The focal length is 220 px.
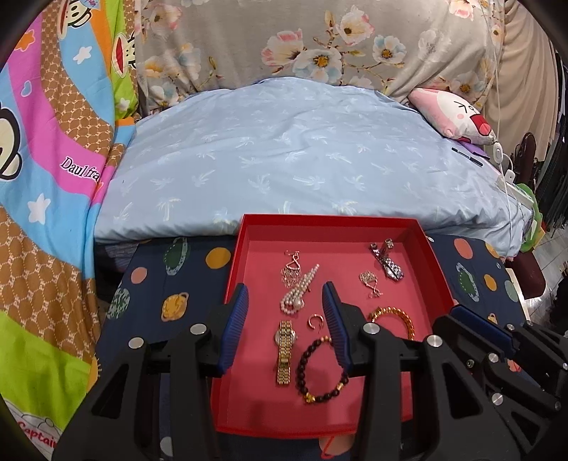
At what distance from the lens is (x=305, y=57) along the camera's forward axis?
72.0 cm

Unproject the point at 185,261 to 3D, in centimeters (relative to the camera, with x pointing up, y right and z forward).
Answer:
(-4.3, -13.8, 28.1)

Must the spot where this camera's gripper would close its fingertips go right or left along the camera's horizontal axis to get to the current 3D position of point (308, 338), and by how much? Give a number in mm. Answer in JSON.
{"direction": "right", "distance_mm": 26}

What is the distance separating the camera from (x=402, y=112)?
75.2cm

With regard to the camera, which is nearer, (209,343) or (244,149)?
(209,343)

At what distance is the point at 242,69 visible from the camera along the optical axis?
750 millimetres

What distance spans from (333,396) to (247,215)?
0.751 feet

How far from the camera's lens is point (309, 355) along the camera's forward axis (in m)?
0.192

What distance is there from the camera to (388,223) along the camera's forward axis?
274 mm

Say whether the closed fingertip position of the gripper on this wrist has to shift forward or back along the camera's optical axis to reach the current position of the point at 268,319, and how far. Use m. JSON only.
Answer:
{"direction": "forward", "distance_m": 0.093}

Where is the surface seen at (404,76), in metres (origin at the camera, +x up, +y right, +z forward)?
(0.722, 0.561, 0.717)

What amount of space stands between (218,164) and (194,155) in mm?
75

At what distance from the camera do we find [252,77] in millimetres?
792

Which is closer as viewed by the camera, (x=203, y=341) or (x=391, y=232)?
(x=203, y=341)

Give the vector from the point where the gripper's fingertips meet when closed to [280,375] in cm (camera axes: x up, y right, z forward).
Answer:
(-10.5, -0.3, 4.6)

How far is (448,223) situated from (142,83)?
3.613ft

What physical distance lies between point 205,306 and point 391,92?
3.674 ft

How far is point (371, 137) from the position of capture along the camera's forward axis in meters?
0.509

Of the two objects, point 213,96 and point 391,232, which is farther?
point 213,96

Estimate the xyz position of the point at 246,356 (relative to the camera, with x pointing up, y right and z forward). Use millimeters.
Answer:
(-128, -38, 193)

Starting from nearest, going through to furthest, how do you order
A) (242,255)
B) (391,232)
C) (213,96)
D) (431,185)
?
(242,255) < (391,232) < (431,185) < (213,96)

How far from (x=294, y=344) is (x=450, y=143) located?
0.838m

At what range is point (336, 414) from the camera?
0.488 feet

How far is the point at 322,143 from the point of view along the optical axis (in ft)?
1.484

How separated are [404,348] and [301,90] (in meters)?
0.938

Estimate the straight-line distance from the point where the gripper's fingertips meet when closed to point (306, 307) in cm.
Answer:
12.0

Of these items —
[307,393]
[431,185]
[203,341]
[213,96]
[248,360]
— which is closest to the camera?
[203,341]
